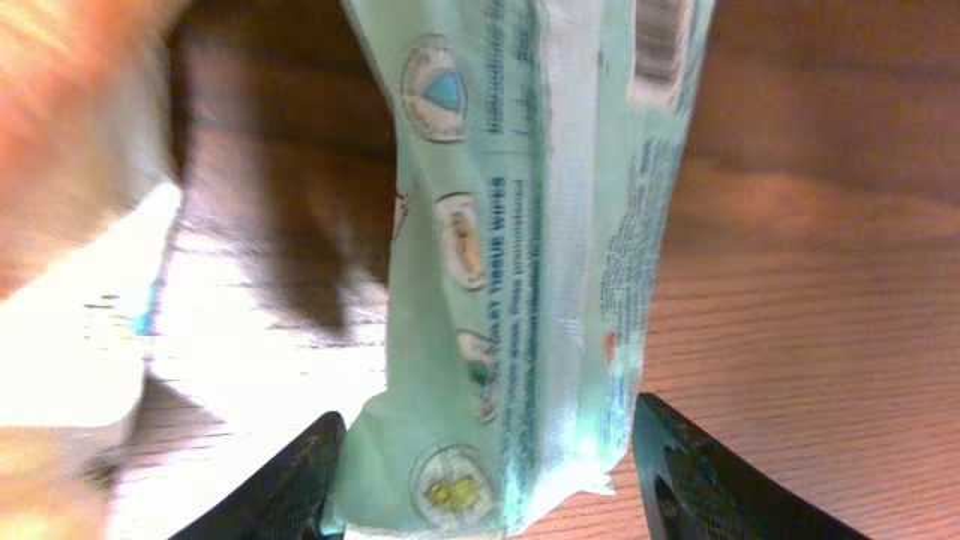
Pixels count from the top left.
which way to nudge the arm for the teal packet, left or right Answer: Right
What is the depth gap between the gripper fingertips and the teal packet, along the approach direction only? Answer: 0.018 meters
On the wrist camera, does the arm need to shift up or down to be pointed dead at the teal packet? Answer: Up
